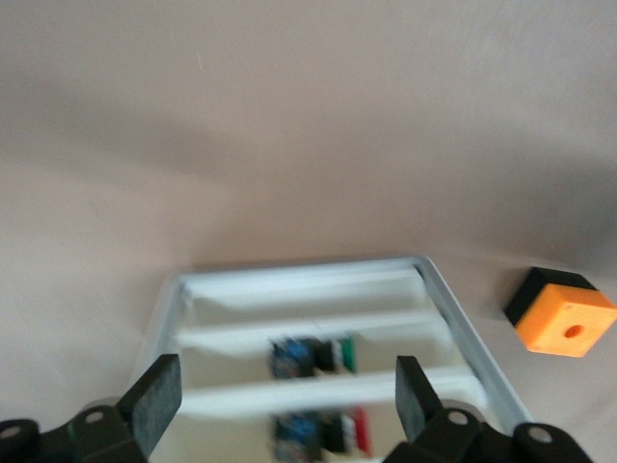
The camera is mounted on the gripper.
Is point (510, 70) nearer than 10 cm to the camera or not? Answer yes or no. no
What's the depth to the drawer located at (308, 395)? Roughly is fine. approximately 29 cm
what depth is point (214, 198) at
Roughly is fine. approximately 37 cm
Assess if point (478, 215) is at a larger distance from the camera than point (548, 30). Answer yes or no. yes
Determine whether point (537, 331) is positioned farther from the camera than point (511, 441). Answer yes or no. yes
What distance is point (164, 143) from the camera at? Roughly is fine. approximately 34 cm
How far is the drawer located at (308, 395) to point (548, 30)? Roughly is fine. approximately 35 cm
